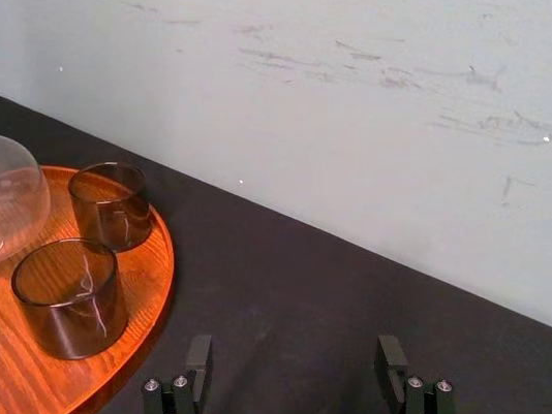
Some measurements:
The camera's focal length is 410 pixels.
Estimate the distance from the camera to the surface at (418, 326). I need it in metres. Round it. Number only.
0.34
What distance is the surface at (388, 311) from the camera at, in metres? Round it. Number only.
0.35
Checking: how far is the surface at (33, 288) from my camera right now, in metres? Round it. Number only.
0.28
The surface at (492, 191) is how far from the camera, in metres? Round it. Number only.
0.34
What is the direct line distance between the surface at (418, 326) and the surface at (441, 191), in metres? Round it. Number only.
0.12
